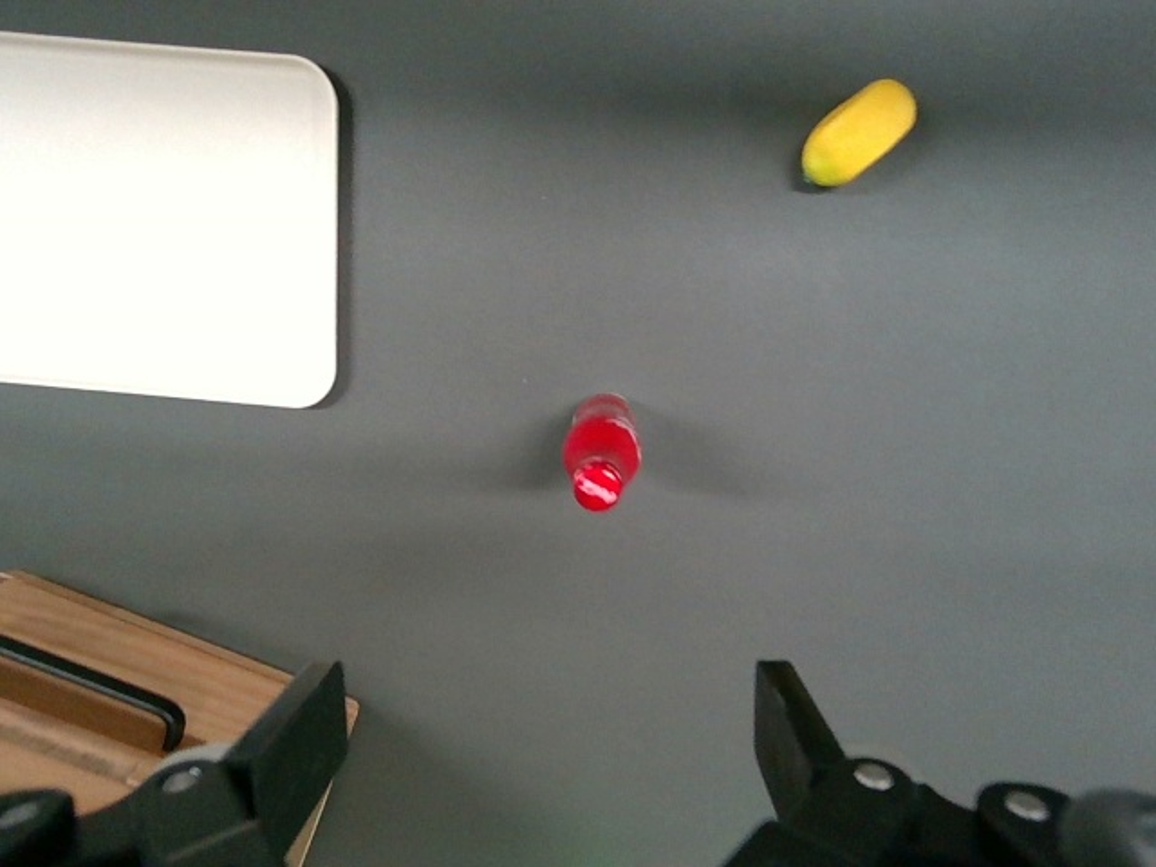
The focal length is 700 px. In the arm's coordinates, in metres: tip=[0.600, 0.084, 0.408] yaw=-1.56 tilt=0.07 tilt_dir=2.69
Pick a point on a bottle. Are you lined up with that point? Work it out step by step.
Bottle: at (598, 454)
Going straight down, the gripper lands at: (589, 420)
Offset right in the picture ≈ 0.007 m
Offset up in the picture ≈ -0.011 m
Picture right, in the arm's axes = (cos(yaw), sin(yaw)) = (cos(-1.56), sin(-1.56)) = (0.011, -1.000)
Picture up, in the arm's axes = (-sin(yaw), cos(yaw)) = (1.000, 0.011)
Move = offset right × picture right + offset up × picture up = 0.007 × (0.011, -1.000) + (-0.011) × (1.000, 0.011) = (-0.011, -0.007) m
Target = tip + move = (0.600, 0.084) + (-0.011, -0.007) = (0.589, 0.077) m
Distance to move = √((-0.011)² + (-0.007)²) = 0.013 m
Lined up (within 0.02 m)? 0.013 < 0.02, so yes
